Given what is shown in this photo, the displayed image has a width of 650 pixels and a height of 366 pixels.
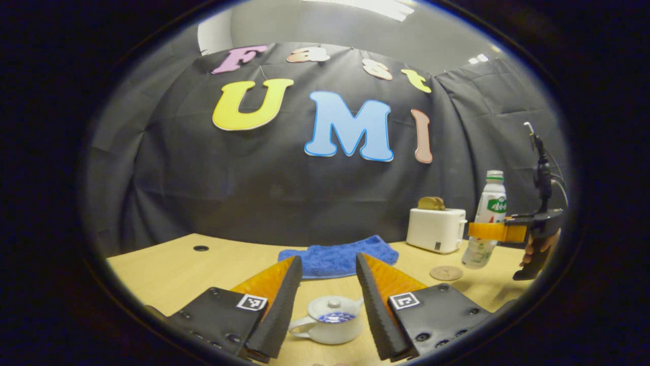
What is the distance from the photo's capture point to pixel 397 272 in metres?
0.10

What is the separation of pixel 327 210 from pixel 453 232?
0.49 meters

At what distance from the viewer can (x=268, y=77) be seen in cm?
59.5

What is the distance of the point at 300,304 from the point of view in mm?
240

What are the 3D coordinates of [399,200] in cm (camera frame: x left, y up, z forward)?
(-31.0, -7.1, 67.7)

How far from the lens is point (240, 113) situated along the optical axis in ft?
1.83

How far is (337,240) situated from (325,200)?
0.633 feet

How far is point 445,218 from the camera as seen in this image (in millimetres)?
450

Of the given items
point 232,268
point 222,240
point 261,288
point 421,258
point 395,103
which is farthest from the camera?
point 395,103

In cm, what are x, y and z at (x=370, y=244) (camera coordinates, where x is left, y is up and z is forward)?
(-15.2, -24.0, 54.8)

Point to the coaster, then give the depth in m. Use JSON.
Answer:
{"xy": [446, 273], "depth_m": 0.296}

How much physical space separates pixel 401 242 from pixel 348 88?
2.828ft

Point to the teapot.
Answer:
(329, 325)

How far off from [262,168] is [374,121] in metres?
0.53

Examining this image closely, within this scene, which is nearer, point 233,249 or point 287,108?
point 233,249

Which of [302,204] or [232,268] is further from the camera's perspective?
[302,204]

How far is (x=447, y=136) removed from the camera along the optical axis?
75.4cm

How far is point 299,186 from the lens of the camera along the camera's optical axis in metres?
0.60

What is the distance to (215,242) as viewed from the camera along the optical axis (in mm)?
511
